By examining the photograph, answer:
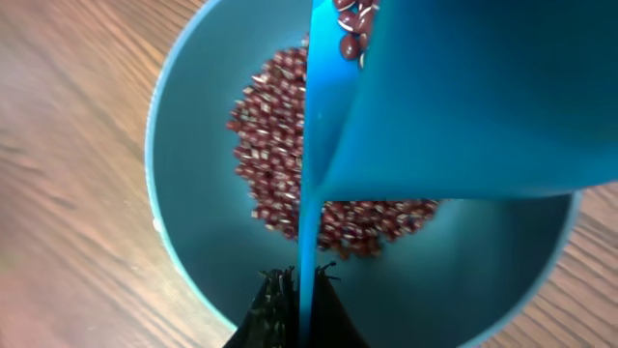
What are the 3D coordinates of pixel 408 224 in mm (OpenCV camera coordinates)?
(58, 29, 177)

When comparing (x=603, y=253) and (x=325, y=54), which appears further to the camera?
(x=603, y=253)

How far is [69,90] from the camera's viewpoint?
281 mm

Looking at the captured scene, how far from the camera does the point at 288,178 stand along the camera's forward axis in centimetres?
17.7

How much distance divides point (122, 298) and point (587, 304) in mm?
356

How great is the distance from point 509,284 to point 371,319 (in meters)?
0.062

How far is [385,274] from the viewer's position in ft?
0.556

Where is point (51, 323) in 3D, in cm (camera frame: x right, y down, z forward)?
(-25.5, 15.1, 31.1)

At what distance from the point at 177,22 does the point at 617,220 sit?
0.328m

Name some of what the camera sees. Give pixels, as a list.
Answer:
- scoop [463,97]

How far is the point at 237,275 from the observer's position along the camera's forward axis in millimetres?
160

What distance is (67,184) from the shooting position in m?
0.290

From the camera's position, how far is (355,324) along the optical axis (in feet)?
0.480

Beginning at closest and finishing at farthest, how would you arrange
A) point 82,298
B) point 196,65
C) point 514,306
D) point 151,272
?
point 514,306 → point 196,65 → point 151,272 → point 82,298

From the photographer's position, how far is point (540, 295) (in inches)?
7.75

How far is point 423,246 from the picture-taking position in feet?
0.553

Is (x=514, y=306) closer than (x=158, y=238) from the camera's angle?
Yes

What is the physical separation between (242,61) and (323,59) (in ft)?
0.136
